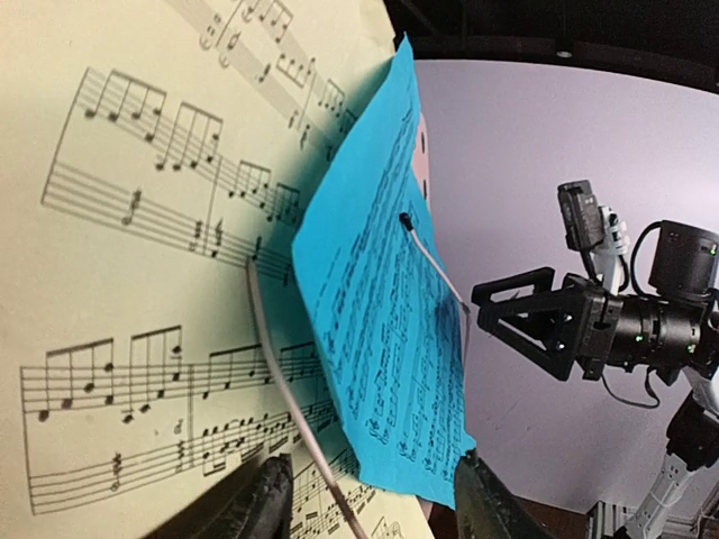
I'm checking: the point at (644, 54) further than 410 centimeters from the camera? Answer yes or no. no
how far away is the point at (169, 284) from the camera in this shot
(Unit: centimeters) 6.7 centimeters
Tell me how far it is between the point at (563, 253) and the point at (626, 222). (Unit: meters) 0.142 meters
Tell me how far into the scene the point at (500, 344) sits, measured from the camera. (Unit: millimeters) 770 millimeters
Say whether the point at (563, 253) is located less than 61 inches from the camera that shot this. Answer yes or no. yes
